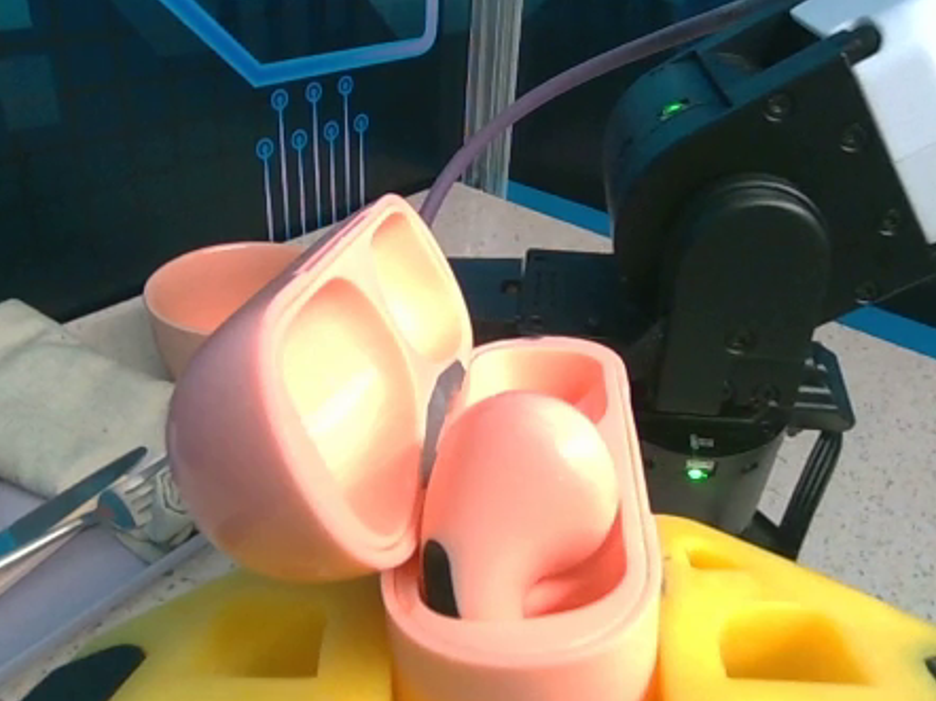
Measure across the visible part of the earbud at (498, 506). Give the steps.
True size ≈ 1.4 cm
Endpoints: (424, 506), (617, 506)
Size in the image = 617 - 424 = 193 px
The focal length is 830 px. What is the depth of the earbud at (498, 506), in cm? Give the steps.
Distance = focal length * true size / size in the image = 830 * 1.4 / 193 = 6.0 cm
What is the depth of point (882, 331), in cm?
69.0
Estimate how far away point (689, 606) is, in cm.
6.6
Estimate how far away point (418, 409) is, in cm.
7.6
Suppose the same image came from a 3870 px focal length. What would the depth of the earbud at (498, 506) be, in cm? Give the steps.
Distance = focal length * true size / size in the image = 3870 * 1.4 / 193 = 28.1 cm
